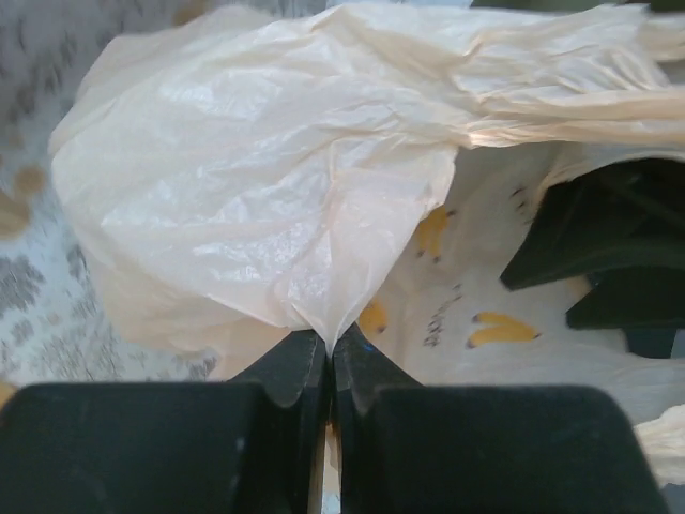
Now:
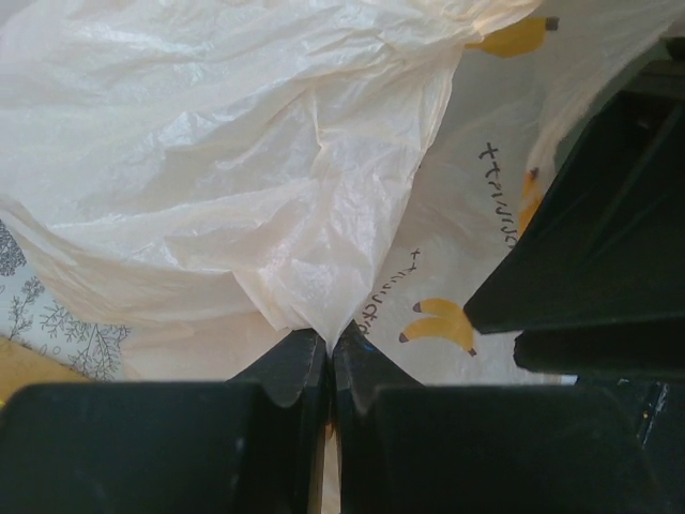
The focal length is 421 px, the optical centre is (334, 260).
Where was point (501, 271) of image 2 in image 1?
moved
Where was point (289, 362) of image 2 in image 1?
on the gripper
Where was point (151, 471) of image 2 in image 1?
on the gripper
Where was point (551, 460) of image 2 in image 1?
on the gripper
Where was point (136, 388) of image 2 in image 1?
on the gripper
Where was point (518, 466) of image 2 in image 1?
on the gripper
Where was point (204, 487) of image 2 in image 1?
on the gripper
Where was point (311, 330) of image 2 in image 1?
on the gripper
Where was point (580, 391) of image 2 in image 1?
on the gripper
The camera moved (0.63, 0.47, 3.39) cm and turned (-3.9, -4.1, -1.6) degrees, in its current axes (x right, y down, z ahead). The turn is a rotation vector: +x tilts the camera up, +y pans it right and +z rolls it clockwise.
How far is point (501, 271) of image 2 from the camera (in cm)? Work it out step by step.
Same point in image 1: it moved, so can't triangulate
Depth by eye: about 13.5 cm
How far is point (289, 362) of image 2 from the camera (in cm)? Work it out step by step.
Same point in image 1: it moves with the camera, so can't triangulate
Depth by eye: about 8.9 cm
